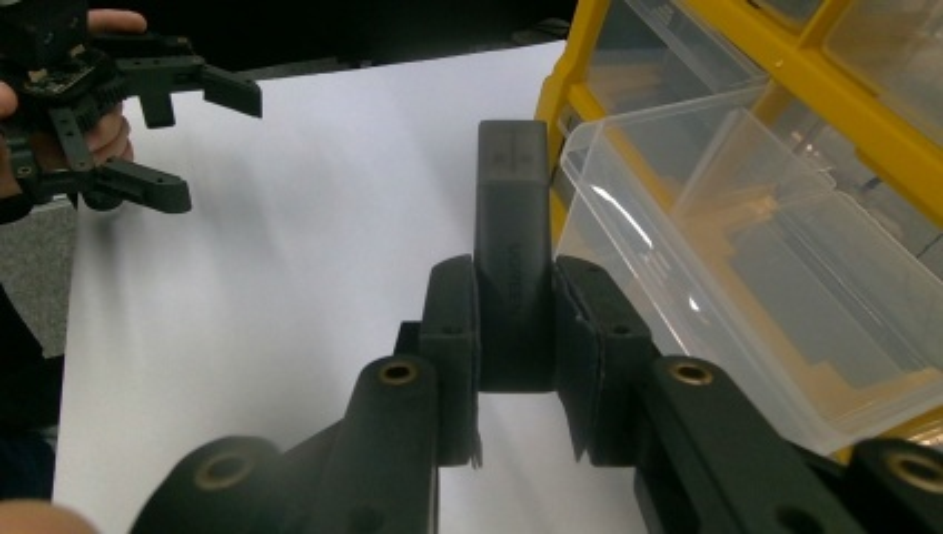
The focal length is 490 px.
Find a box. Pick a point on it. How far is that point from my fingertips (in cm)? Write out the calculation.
Where the fingertips would meet: at (508, 294), depth ≈ 11.2 cm
Box: at (770, 283), depth ≈ 21.6 cm
Forward = object depth − fingertip depth = 21.6 − 11.2 = 10.4 cm
Right of the fingertips ≈ 12.6 cm
Down from the fingertips ≈ 0.1 cm
Total distance = √(forward² + right² + down²) = √(10.4² + 12.6² + 0.1²) = 16.3 cm
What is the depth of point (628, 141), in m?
0.182
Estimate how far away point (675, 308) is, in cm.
13.7
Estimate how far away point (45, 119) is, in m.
0.256
